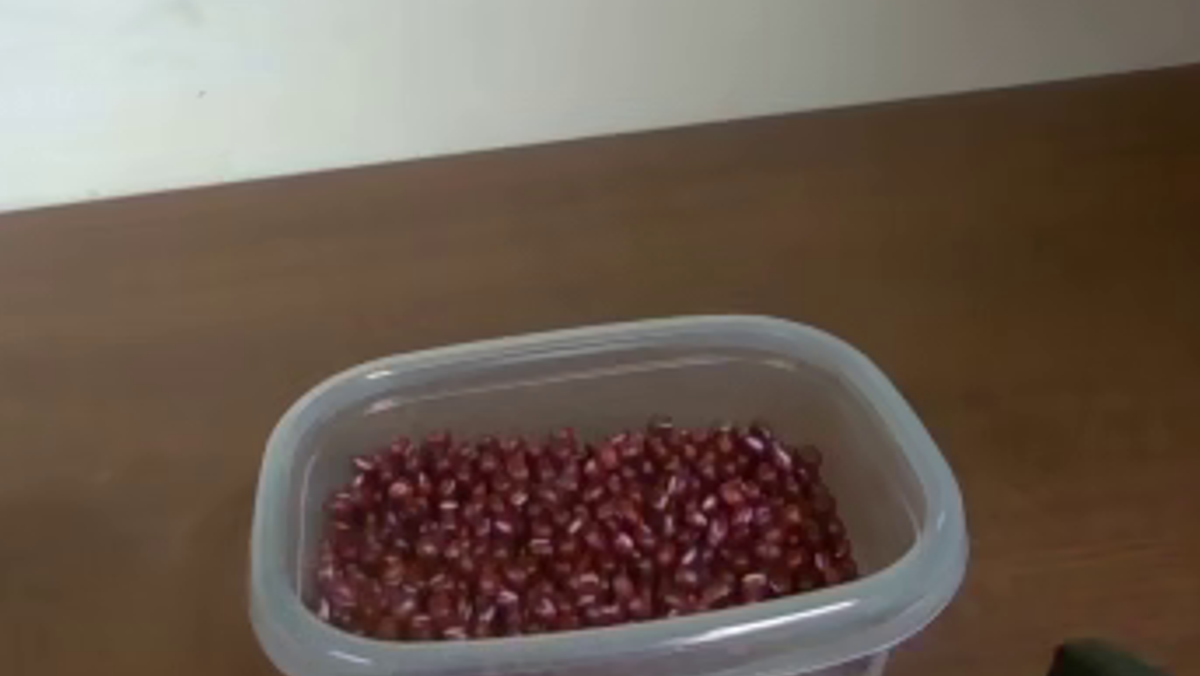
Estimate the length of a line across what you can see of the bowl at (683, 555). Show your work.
Actual size: about 15.4 cm
Edges: (254, 612), (965, 519)
Apparent size = sqrt((965 - 254)^2 + (612 - 519)^2) = 717 px
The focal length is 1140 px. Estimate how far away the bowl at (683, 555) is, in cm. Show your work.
Distance from the camera = focal length * actual size / apparent size = 1140 * 15.4 / 717 = 24.5 cm
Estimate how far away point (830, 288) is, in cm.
47.4
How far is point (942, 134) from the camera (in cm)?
59.8
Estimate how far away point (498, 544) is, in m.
0.293
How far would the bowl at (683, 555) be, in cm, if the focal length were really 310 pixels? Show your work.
Distance from the camera = focal length * actual size / apparent size = 310 * 15.4 / 717 = 6.7 cm
